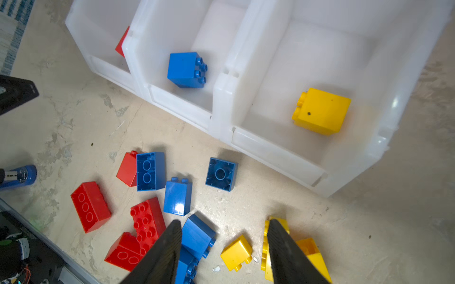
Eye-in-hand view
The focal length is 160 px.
can you tell me if the blue lego at (x=187, y=70) is down or up from the blue brick at (x=221, y=173) in the picture? Return JSON.
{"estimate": "up"}

Using the wrist camera's axes, express the position of the blue brick at (x=221, y=173) relative to the yellow lego at (x=236, y=253) as left/right, up/down and forward/back distances. Give it in m. Use signs: + is left and up and forward. Return JSON.
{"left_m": 0.017, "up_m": 0.084, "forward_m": 0.017}

Along the horizontal axis, is the gripper to the left of the blue lego at (x=187, y=70)? Return JSON.
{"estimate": false}

